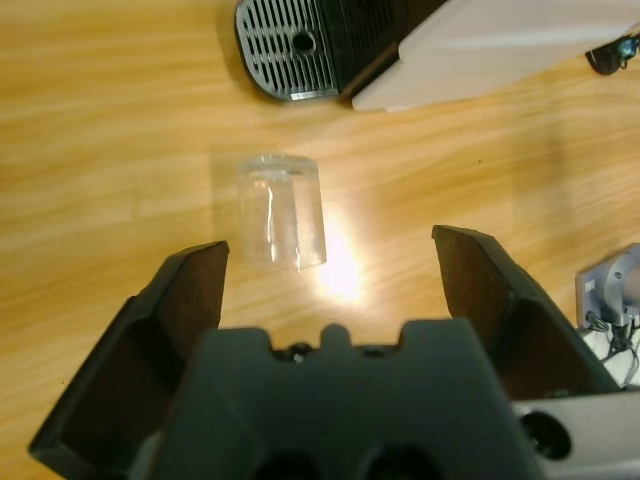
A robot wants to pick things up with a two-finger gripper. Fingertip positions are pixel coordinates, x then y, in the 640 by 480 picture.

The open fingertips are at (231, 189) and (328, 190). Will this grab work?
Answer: Yes

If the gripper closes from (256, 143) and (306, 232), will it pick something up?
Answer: No

